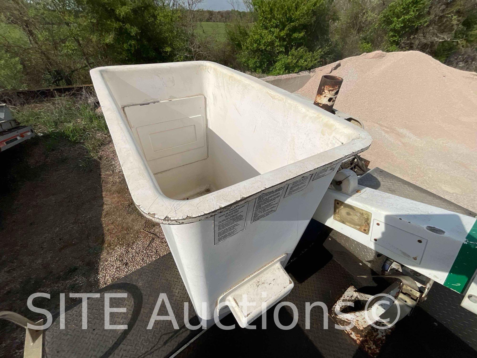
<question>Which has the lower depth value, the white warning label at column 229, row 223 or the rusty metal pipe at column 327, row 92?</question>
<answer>I'd say the white warning label.</answer>
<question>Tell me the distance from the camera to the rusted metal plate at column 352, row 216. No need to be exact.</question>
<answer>The camera is 1.0 m from the rusted metal plate at column 352, row 216.</answer>
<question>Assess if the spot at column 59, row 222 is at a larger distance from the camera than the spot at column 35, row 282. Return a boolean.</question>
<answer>True</answer>
